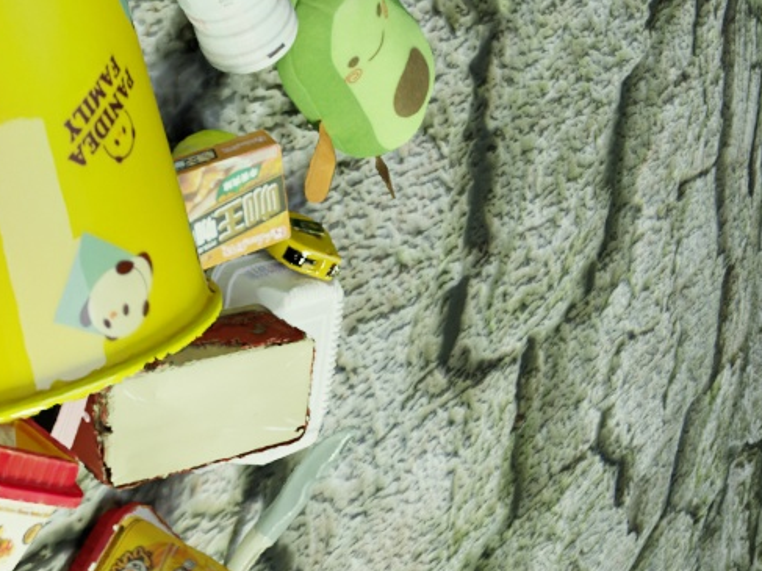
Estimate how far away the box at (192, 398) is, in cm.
95.7
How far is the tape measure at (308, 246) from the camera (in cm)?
108.3
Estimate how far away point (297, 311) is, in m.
1.064
